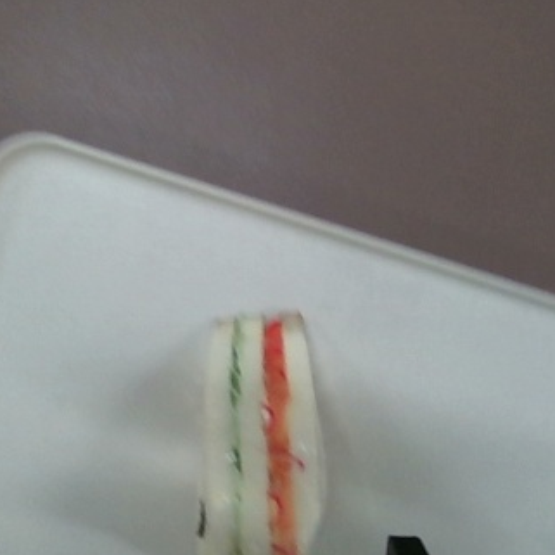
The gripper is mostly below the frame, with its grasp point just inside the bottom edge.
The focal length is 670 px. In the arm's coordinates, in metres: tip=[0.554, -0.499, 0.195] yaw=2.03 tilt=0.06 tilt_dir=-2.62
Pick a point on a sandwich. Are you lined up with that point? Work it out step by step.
Sandwich: at (261, 460)
Spot straight below the gripper: (217, 405)
Gap right in the image ≈ 0.021 m
Gap up in the image ≈ -0.019 m
Image right, in the arm's axes = (cos(yaw), sin(yaw)) = (cos(2.03), sin(2.03)) = (-0.443, 0.896)
Image up, in the arm's axes = (-sin(yaw), cos(yaw)) = (-0.896, -0.443)
Move = gap right × image right + gap up × image up = 0.021 × (-0.443, 0.896) + (-0.019) × (-0.896, -0.443) = (0.008, 0.027) m
New position = tip + move = (0.554, -0.499) + (0.008, 0.027) = (0.562, -0.472) m
Length of the move = √(0.008² + 0.027²) = 0.028 m
Lined up (within 0.02 m)? 0.028 ≥ 0.02, so no
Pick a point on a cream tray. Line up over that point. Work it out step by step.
Cream tray: at (464, 391)
Spot straight below the gripper: (217, 405)
Gap right in the image ≈ 0.131 m
Gap up in the image ≈ -0.002 m
Image right, in the arm's axes = (cos(yaw), sin(yaw)) = (cos(2.03), sin(2.03)) = (-0.443, 0.896)
Image up, in the arm's axes = (-sin(yaw), cos(yaw)) = (-0.896, -0.443)
Move = gap right × image right + gap up × image up = 0.131 × (-0.443, 0.896) + (-0.002) × (-0.896, -0.443) = (-0.056, 0.118) m
New position = tip + move = (0.554, -0.499) + (-0.056, 0.118) = (0.498, -0.381) m
Length of the move = √((-0.056)² + 0.118²) = 0.131 m
Lined up before moving (within 0.02 m)? 0.131 ≥ 0.02, so no
